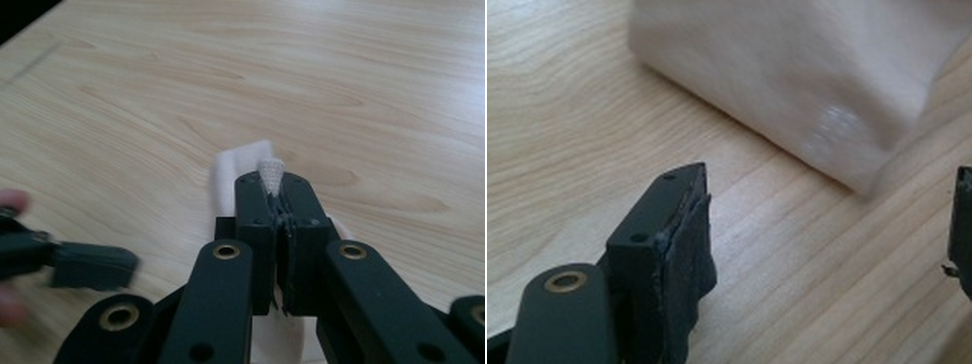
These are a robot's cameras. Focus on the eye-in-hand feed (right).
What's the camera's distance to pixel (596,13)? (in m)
0.151

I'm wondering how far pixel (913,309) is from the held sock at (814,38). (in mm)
80

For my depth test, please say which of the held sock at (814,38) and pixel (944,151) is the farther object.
pixel (944,151)

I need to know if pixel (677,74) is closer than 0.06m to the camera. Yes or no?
No

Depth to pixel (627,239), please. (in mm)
70

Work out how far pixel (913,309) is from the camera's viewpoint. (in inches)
4.6

